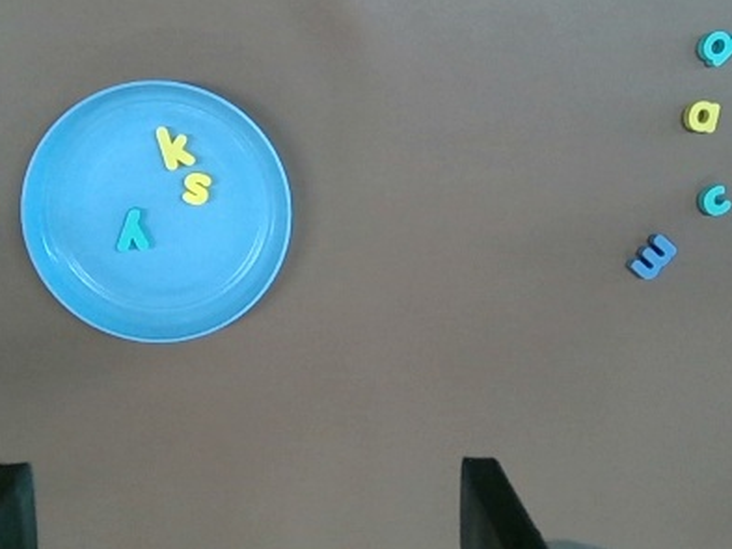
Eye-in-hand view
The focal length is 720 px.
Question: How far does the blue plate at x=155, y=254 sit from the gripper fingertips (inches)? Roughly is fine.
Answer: about 16 in

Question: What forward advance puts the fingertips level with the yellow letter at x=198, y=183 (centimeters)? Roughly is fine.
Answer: about 39 cm

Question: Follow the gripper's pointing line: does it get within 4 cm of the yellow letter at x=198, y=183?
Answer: no

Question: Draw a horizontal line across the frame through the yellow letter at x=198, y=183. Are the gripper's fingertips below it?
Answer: yes

